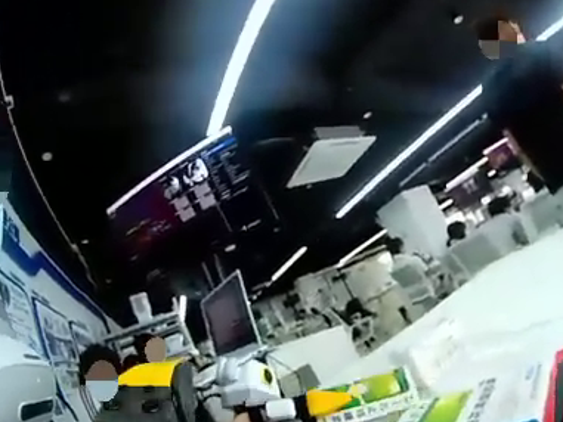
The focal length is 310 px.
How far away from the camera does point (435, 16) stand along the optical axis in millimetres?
2345

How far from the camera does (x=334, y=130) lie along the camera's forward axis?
11.641ft

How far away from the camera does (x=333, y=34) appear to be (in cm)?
239.0

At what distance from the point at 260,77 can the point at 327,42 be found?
657 mm

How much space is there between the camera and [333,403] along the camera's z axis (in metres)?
0.295

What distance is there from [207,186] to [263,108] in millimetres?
2139

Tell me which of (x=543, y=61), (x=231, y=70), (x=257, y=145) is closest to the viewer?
(x=543, y=61)

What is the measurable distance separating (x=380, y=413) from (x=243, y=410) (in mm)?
176

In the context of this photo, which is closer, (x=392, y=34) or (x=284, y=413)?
(x=284, y=413)

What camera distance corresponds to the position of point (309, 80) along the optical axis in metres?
2.818

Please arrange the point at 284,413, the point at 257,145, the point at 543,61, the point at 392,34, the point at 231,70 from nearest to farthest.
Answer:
1. the point at 284,413
2. the point at 543,61
3. the point at 231,70
4. the point at 392,34
5. the point at 257,145

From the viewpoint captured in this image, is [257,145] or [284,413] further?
[257,145]

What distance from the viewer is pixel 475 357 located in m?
0.349

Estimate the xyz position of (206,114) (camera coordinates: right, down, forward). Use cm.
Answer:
(-71.0, -85.3, 267.3)

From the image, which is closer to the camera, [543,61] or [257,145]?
[543,61]

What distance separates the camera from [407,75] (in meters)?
3.034

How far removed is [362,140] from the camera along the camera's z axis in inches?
142.50

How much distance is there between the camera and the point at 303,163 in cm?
367.8

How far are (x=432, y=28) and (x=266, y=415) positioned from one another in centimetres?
333.2

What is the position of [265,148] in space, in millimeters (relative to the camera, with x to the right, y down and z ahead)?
(-200, -705, 3506)

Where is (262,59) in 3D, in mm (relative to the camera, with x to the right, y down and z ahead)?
(-225, -1267, 2436)

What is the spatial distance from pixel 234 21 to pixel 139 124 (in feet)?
3.907

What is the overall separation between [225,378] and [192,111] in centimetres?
257.9
